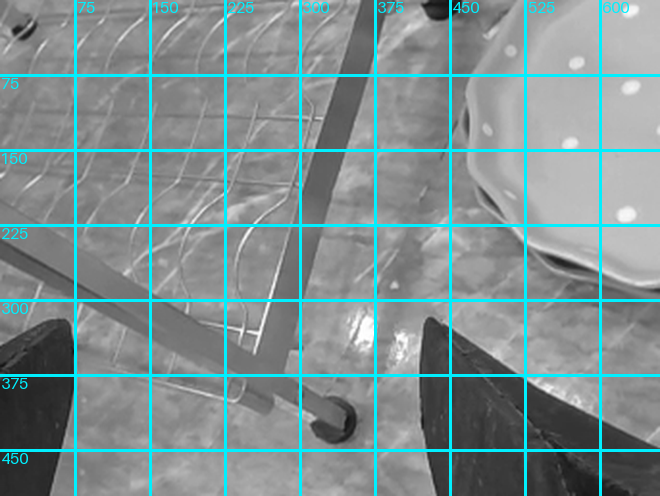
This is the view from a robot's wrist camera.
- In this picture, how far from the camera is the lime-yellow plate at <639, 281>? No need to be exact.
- It's 327mm away.
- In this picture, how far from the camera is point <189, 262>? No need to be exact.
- Maybe 470mm.
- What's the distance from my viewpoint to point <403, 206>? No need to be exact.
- Maybe 426mm.
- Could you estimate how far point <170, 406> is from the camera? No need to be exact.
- I'd say 436mm.
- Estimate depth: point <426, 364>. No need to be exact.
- Close to 143mm.
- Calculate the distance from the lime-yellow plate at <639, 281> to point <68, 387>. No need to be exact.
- Straight line: 258mm.
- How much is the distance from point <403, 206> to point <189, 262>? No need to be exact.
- It comes to 139mm.
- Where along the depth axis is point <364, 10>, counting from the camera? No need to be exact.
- About 393mm.
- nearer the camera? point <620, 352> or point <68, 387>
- That's point <68, 387>.
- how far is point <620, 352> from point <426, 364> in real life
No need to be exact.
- ~239mm
